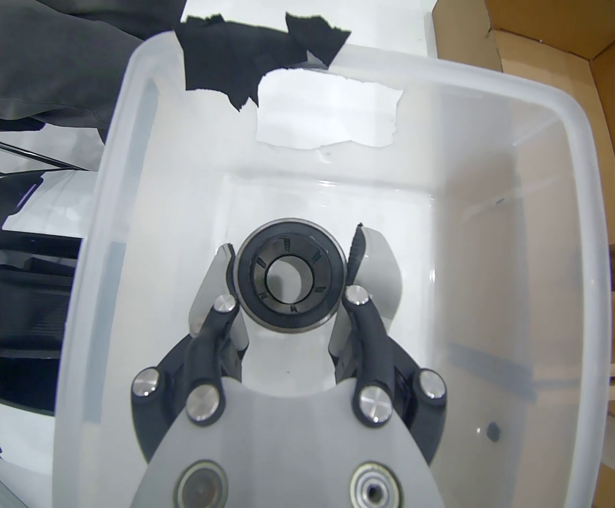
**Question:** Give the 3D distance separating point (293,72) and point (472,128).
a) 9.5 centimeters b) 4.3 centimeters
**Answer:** a)

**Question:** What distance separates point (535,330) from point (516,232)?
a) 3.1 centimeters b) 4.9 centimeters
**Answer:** b)

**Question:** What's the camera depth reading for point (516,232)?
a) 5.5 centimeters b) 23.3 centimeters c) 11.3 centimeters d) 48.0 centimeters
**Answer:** c)

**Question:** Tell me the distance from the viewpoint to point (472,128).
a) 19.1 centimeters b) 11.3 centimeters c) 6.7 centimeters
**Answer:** b)

